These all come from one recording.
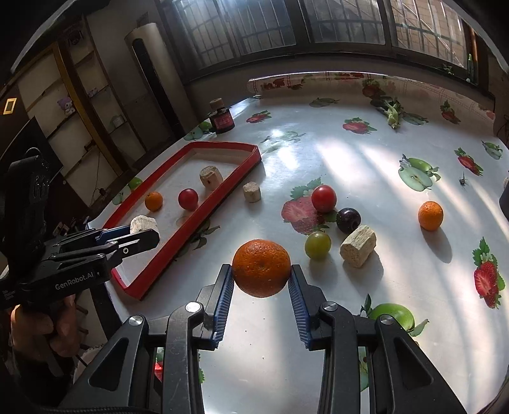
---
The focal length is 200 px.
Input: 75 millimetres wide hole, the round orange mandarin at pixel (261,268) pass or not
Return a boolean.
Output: True
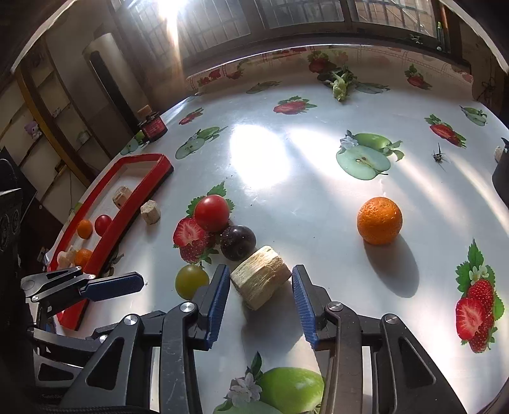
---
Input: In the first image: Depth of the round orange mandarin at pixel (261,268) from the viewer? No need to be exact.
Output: Looking through the camera, the round orange mandarin at pixel (261,268) is about 108 millimetres away.
